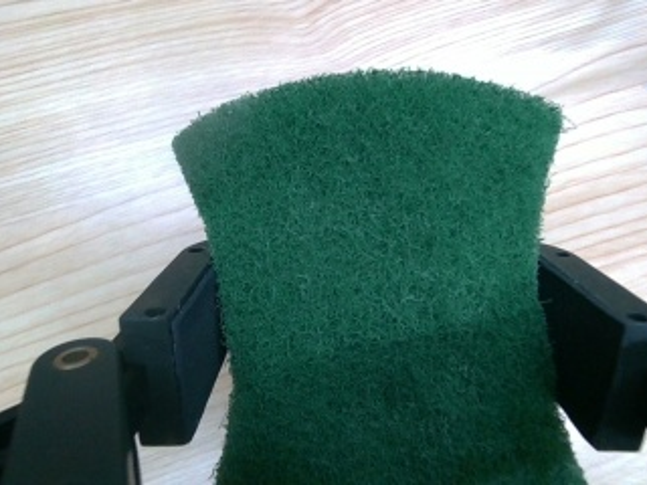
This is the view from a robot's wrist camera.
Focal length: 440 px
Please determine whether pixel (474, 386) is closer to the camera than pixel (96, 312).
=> yep
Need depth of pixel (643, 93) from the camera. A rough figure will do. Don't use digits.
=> seventeen centimetres
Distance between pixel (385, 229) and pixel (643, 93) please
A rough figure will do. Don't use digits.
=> seventeen centimetres
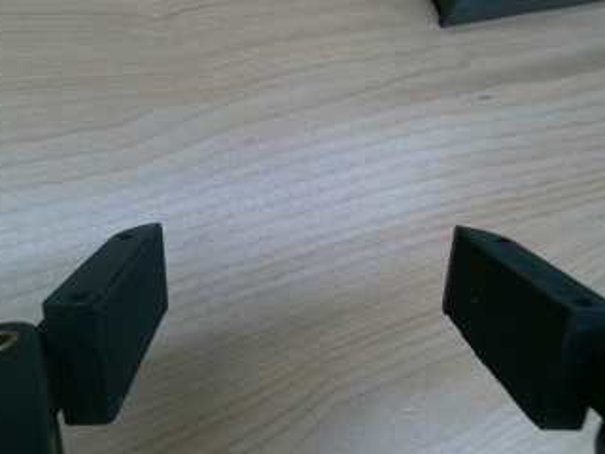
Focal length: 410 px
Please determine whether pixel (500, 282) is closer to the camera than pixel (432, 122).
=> yep
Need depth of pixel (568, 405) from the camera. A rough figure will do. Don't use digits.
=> seven centimetres
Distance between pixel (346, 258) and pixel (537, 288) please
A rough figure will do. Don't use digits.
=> eight centimetres
